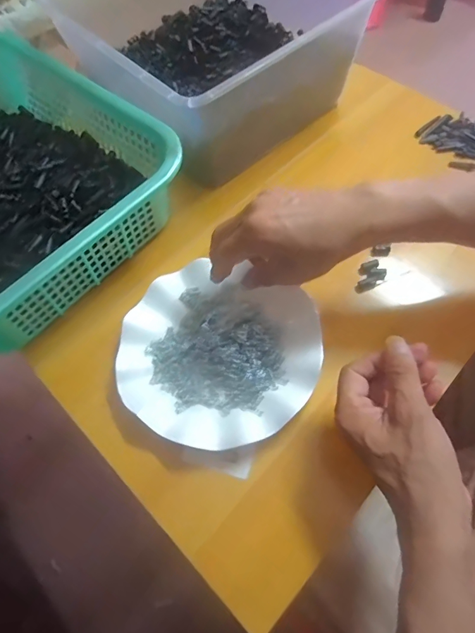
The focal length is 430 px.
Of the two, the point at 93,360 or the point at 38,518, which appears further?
the point at 38,518

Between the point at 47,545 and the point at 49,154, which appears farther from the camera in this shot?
the point at 47,545

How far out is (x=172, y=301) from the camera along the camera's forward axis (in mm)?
427

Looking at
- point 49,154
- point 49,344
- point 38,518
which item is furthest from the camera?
point 38,518

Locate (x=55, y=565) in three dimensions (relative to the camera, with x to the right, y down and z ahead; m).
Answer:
(-0.316, 0.431, 0.784)

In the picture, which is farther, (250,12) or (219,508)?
(250,12)

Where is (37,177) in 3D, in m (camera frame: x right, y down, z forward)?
(-0.225, -0.157, 0.481)

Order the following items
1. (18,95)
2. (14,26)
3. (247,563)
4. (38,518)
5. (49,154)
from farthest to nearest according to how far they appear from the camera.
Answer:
(38,518), (14,26), (18,95), (49,154), (247,563)

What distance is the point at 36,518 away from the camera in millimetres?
826

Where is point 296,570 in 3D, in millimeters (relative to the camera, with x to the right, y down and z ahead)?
(46, 195, 338)

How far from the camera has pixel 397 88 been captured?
566mm

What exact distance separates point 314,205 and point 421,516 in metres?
0.226

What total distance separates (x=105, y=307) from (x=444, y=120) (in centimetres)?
48.3

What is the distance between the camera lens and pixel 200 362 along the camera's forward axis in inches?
15.64

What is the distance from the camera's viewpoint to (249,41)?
22.74 inches

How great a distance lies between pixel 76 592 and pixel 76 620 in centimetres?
4.3

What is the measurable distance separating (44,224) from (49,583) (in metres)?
0.633

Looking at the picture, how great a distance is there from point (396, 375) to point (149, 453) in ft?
0.716

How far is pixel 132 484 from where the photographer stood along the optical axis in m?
0.366

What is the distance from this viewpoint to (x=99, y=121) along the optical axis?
20.52 inches

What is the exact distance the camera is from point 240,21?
580 mm

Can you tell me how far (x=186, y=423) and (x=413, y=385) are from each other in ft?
0.620

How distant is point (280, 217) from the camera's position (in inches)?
12.78
